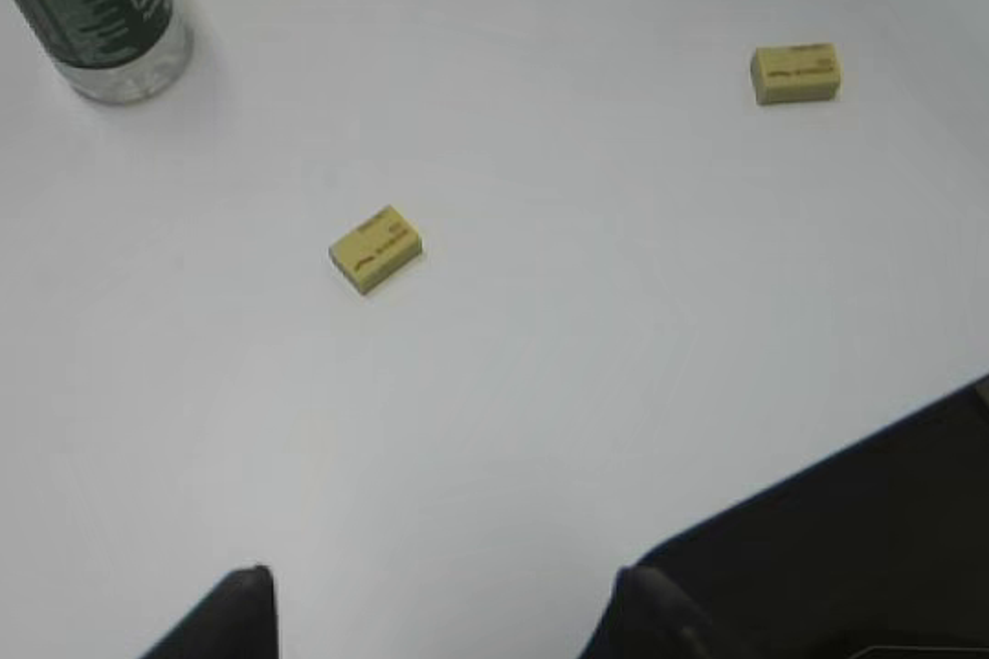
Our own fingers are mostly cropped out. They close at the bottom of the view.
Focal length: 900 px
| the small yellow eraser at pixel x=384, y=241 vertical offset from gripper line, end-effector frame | up by 0.3 cm |
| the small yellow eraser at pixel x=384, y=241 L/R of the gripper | left |
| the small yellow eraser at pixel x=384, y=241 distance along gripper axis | 25.6 cm |
